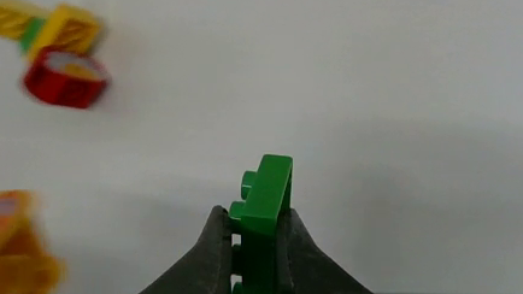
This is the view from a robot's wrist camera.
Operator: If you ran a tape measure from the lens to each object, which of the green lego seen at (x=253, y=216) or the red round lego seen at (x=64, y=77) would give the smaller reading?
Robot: the green lego
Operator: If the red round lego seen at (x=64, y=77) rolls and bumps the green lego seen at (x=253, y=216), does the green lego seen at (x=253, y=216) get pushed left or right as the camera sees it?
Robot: right
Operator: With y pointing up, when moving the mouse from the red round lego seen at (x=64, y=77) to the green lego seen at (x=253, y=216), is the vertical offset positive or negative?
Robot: negative
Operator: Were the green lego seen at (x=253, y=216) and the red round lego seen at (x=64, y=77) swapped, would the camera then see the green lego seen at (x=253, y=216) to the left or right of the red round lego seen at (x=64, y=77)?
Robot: left
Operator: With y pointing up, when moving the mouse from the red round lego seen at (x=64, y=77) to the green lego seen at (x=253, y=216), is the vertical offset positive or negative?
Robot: negative
